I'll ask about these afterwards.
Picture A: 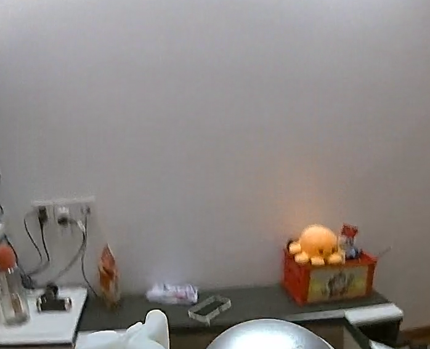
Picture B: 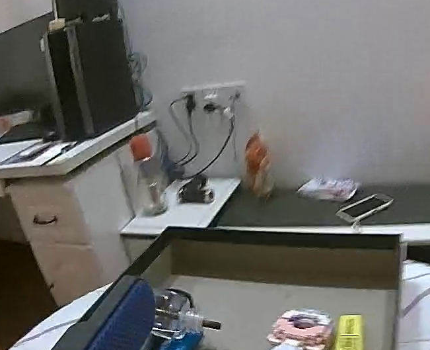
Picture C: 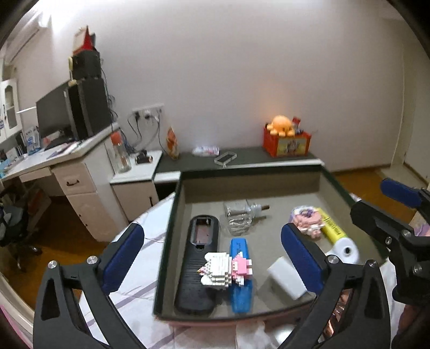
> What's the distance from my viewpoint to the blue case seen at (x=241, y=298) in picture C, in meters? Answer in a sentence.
Relative to the camera, the blue case seen at (x=241, y=298) in picture C sits at a depth of 0.13 m.
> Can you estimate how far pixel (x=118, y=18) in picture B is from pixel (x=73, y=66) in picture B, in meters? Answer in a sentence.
Measured point to point, pixel (x=73, y=66) in picture B and pixel (x=118, y=18) in picture B are 0.28 m apart.
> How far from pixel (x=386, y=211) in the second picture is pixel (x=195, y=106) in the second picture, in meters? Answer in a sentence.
A straight line from pixel (x=195, y=106) in the second picture to pixel (x=386, y=211) in the second picture would be 0.74 m long.
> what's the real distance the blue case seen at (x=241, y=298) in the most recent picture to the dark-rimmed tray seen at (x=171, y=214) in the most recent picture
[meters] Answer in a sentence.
The blue case seen at (x=241, y=298) in the most recent picture and the dark-rimmed tray seen at (x=171, y=214) in the most recent picture are 0.13 m apart.
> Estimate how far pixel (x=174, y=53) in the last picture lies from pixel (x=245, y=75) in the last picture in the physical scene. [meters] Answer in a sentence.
From pixel (x=245, y=75) in the last picture to pixel (x=174, y=53) in the last picture it is 0.50 m.
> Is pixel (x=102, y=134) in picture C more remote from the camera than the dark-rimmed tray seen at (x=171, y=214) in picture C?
yes
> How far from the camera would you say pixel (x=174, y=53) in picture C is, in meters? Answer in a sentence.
Judging by eye, pixel (x=174, y=53) in picture C is 0.85 m from the camera.
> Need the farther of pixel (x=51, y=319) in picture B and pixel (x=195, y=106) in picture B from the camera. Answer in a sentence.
Comparing pixel (x=51, y=319) in picture B with pixel (x=195, y=106) in picture B, the object at greater depth is pixel (x=195, y=106) in picture B.
